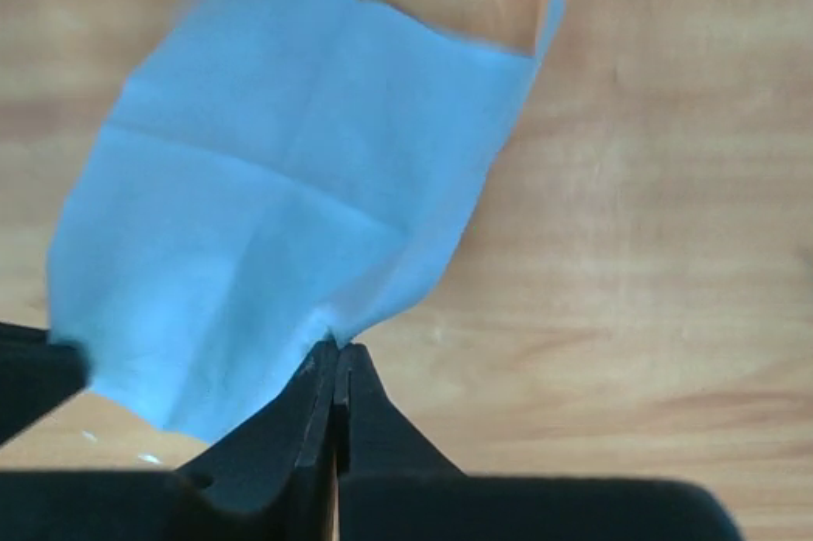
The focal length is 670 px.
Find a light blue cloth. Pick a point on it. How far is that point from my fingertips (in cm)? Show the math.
Where the fingertips would meet: at (341, 360), depth ≈ 14.9 cm
Light blue cloth: at (307, 129), depth ≈ 19.4 cm
Ahead = object depth − fingertip depth = 19.4 − 14.9 = 4.5 cm
Right of the fingertips ≈ -1.1 cm
Down from the fingertips ≈ -6.1 cm
Straight-line distance = √(ahead² + right² + down²) = √(4.5² + (-1.1)² + (-6.1)²) = 7.7 cm
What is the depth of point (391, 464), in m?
0.081
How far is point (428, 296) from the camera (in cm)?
21.5
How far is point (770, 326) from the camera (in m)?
0.198
